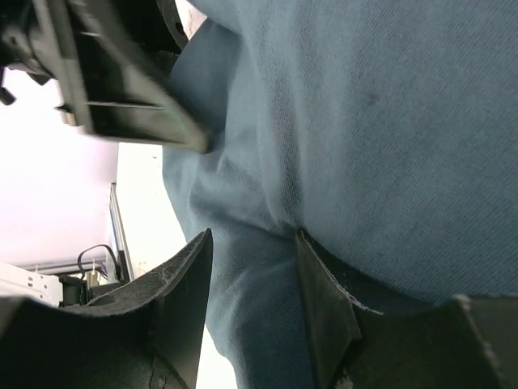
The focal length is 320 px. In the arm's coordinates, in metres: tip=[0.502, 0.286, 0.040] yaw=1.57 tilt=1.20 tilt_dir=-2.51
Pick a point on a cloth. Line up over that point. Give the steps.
Cloth: at (360, 119)
Where the gripper would land: (274, 237)
Gap right in the image ≈ 0.053 m
Gap up in the image ≈ 0.048 m
Image right, in the arm's axes = (cos(yaw), sin(yaw)) = (cos(1.57), sin(1.57)) = (0.001, 1.000)
Image up, in the arm's axes = (-sin(yaw), cos(yaw)) = (-1.000, 0.001)
Move = gap right × image right + gap up × image up = 0.053 × (0.001, 1.000) + 0.048 × (-1.000, 0.001) = (-0.048, 0.053) m
Goal = tip + move = (0.502, 0.286) + (-0.048, 0.053) = (0.454, 0.339) m
Distance to move = √((-0.048)² + 0.053²) = 0.072 m
Lined up to begin with (within 0.02 m)? 0.072 ≥ 0.02, so no
